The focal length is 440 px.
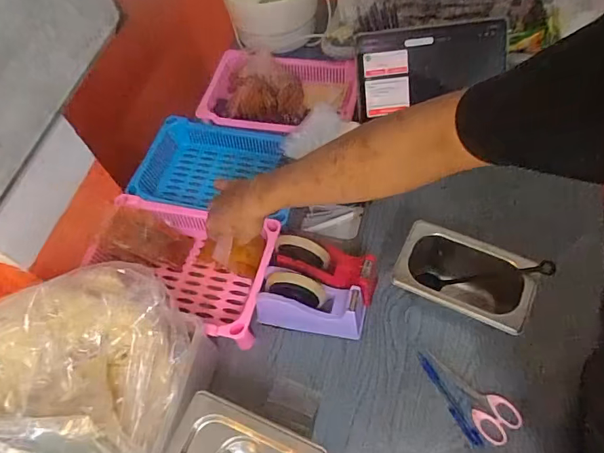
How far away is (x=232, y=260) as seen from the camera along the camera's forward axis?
678 millimetres

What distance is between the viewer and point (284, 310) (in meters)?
0.653

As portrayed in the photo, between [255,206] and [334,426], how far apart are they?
324mm

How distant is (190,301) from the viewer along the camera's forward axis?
2.359 feet

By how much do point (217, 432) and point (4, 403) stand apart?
248 millimetres

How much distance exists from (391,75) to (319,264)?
1.155 feet

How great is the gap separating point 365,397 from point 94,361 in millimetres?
369

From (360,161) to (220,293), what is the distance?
359 millimetres

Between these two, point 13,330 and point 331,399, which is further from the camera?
point 331,399

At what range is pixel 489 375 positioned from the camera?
624 mm

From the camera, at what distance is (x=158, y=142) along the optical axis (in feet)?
2.787

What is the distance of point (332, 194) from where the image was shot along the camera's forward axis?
0.524 meters

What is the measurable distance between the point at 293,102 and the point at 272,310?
0.426 meters

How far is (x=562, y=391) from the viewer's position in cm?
59.1

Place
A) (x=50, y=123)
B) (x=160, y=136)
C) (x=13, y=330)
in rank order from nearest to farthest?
(x=13, y=330) < (x=50, y=123) < (x=160, y=136)

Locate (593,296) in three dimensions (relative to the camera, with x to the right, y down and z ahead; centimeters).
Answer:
(40.8, 9.8, 61.7)

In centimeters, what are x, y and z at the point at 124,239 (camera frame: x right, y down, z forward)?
(-30.0, 2.1, 74.5)

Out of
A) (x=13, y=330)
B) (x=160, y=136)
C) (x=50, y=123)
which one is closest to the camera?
(x=13, y=330)

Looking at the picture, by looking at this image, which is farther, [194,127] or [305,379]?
[194,127]

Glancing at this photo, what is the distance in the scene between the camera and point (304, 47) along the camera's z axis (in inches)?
40.08

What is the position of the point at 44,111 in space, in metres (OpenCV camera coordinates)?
(-0.348, -0.155, 0.595)

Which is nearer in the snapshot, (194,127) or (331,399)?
(331,399)

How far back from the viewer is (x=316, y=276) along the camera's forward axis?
0.668m
